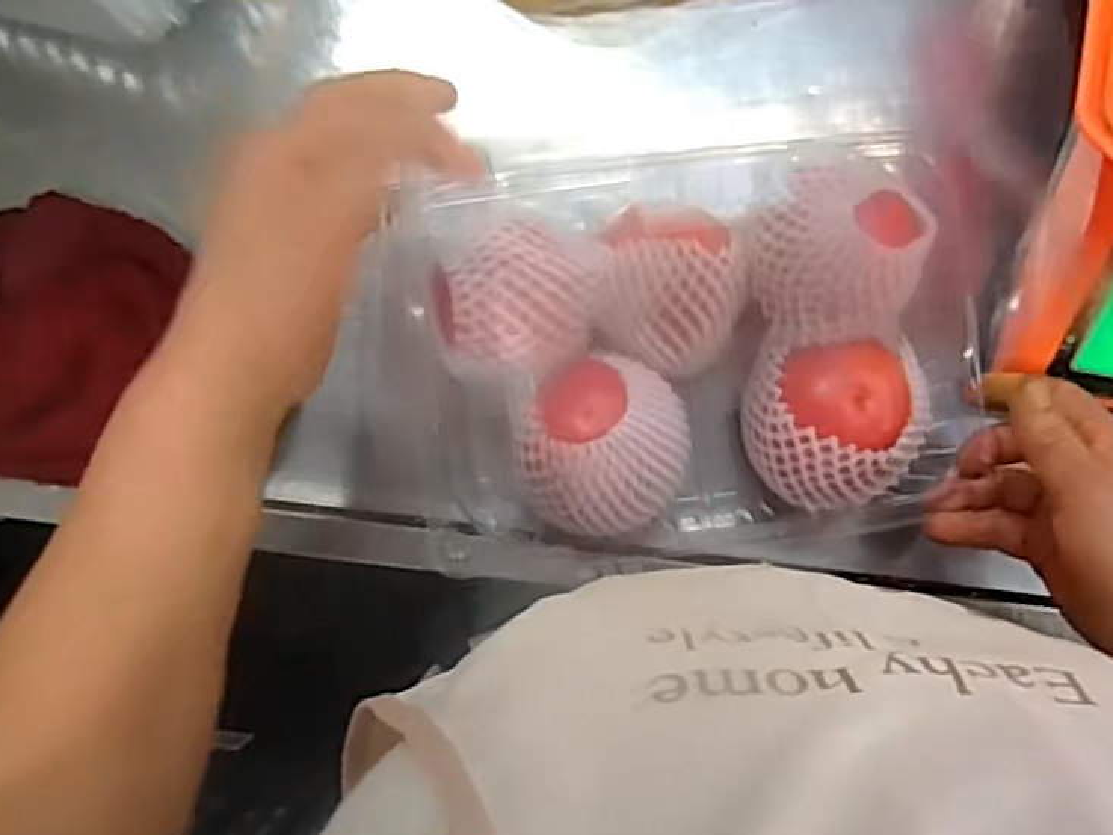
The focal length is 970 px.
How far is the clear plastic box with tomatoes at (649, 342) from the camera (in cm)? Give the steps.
Edge pixels: (386, 376), (976, 323)
Physical size: about 28.0 cm
Size in pixels = sqrt((976 - 386)^2 + (376 - 323)^2) = 592 px
Depth = focal length * physical size / size in pixels = 970 * 28.0 / 592 = 45.9 cm
